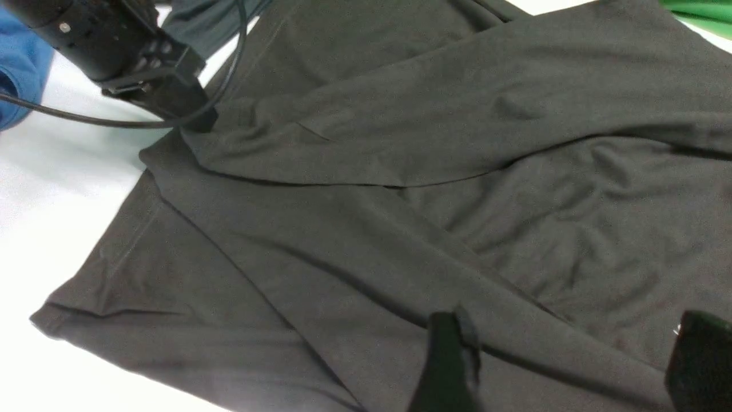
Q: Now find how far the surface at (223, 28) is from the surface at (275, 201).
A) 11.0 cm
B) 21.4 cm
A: B
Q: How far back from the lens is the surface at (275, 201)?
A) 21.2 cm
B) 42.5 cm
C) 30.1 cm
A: B
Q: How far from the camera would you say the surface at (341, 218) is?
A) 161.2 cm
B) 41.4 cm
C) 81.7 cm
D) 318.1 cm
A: B
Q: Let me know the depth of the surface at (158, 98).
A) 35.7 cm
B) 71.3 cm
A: A
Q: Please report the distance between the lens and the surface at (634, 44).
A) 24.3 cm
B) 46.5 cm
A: B
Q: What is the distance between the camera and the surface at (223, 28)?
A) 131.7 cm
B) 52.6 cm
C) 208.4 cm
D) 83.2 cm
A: B
